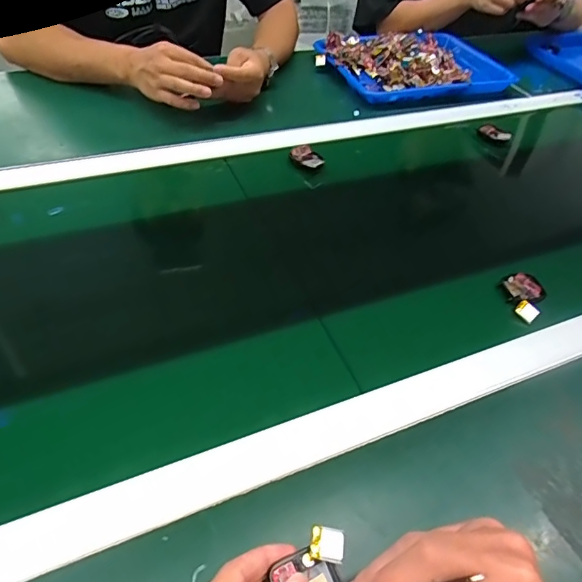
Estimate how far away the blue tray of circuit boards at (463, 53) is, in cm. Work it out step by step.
Edge pixels: (314, 45), (516, 80)
True size ≈ 39.4 cm
Size in pixels = sqrt((516 - 314)^2 + (80 - 45)^2) = 205 px
Focal length ≈ 480 px
Distance from the camera = focal length * true size / size in pixels = 480 * 39.4 / 205 = 92.3 cm
